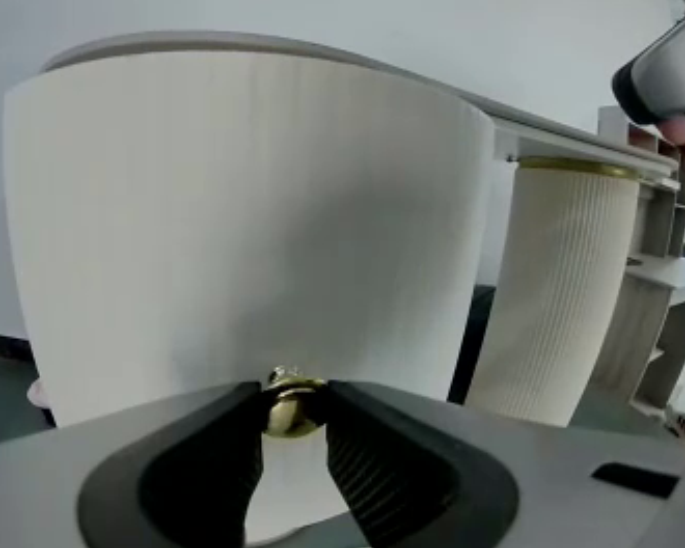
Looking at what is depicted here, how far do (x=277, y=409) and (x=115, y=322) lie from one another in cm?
7.3

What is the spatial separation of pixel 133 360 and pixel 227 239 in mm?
66

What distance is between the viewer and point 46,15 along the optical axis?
1.477ft

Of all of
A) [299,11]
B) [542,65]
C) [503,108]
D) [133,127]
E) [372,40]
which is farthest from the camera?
[542,65]

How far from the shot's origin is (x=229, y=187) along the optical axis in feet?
0.334

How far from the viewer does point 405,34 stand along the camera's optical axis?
0.736 metres

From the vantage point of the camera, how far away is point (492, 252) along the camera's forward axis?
1032mm

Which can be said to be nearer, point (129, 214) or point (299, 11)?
point (129, 214)

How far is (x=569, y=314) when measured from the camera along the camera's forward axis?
0.604 meters

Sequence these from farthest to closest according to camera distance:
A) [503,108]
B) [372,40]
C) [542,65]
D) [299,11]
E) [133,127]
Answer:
1. [542,65]
2. [372,40]
3. [299,11]
4. [503,108]
5. [133,127]

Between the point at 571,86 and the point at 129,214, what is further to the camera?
the point at 571,86

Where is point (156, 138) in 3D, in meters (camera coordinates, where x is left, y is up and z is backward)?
(0.065, 0.047, -0.091)

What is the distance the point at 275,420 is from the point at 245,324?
37 millimetres

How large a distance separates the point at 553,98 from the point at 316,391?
1301 millimetres

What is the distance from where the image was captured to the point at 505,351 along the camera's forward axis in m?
0.741

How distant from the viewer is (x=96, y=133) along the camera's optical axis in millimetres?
88

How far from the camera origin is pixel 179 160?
3.73 inches

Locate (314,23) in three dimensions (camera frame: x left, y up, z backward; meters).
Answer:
(0.058, 0.657, -0.668)

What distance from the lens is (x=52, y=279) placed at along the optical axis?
102 mm

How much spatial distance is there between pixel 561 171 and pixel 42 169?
73.6 cm

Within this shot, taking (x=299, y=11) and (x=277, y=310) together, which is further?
(x=299, y=11)

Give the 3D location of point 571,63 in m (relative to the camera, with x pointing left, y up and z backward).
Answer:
(-0.902, 0.756, -0.907)

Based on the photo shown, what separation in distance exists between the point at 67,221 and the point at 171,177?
5.1 centimetres
